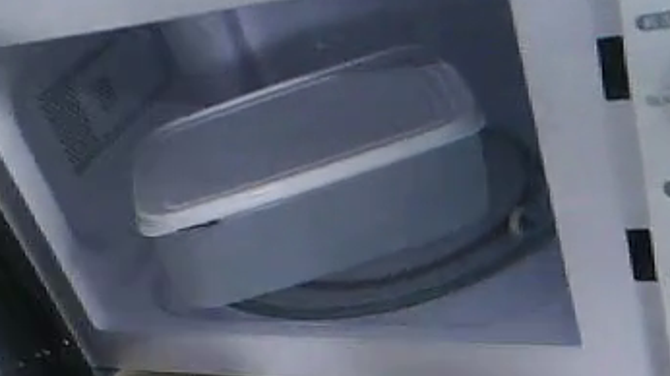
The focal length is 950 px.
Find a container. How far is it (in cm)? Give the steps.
Pixel: (341, 167)
Edges: (141, 229), (483, 124)
Size in the image = √((483 - 141)² + (229 - 124)²) = 358 px
Actual size ≈ 17.4 cm
Distance from the camera = focal length · actual size / size in the image = 950 · 17.4 / 358 = 46.2 cm
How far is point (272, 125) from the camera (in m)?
0.519
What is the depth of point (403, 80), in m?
0.514
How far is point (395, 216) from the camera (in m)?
0.475
